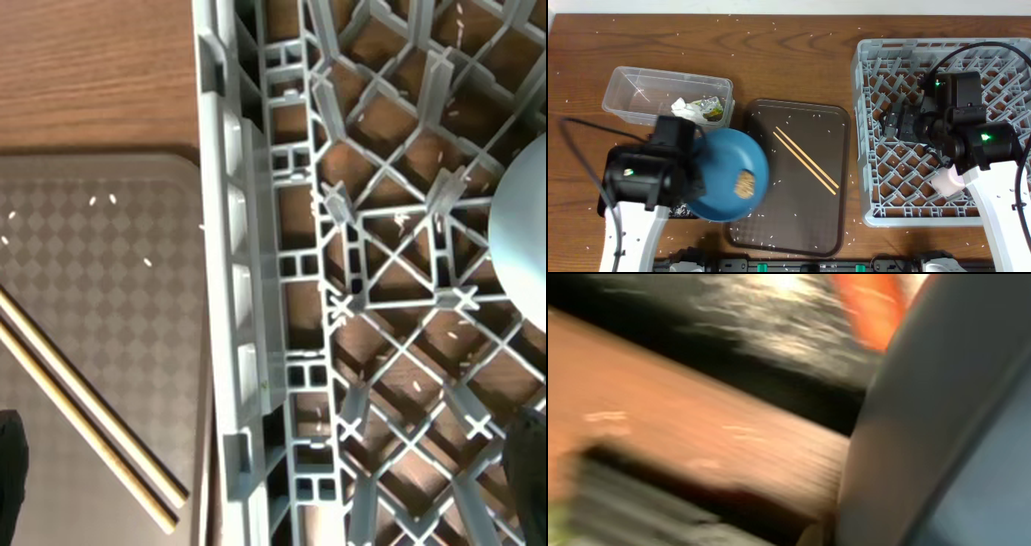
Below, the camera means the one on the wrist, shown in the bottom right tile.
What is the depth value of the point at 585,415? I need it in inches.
13.3 in.

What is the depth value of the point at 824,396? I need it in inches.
11.3 in.

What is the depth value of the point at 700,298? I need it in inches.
11.4 in.

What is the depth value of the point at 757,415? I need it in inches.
11.9 in.

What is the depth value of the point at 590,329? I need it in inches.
12.4 in.

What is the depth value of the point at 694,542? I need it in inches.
12.6 in.

